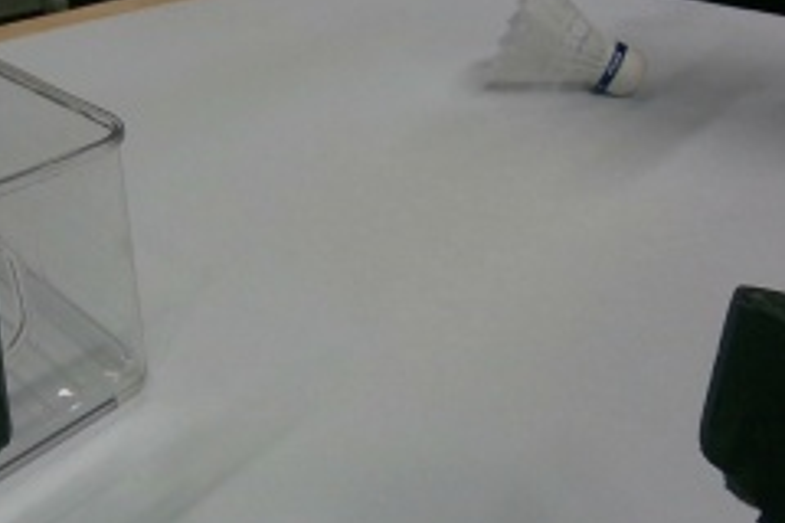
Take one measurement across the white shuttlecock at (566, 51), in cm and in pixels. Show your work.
True size ≈ 7.4 cm
Endpoints: (512, 25), (636, 84)
Size in the image = √((636 - 512)² + (84 - 25)²) = 137 px
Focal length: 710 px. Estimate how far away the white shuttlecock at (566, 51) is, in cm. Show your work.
Distance from the camera = focal length × true size / size in the image = 710 × 7.4 / 137 = 38.4 cm
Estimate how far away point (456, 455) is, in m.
0.188
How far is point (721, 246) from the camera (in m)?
0.273
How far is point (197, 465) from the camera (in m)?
0.184
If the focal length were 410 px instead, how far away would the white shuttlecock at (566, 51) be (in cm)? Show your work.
Distance from the camera = focal length × true size / size in the image = 410 × 7.4 / 137 = 22.1 cm
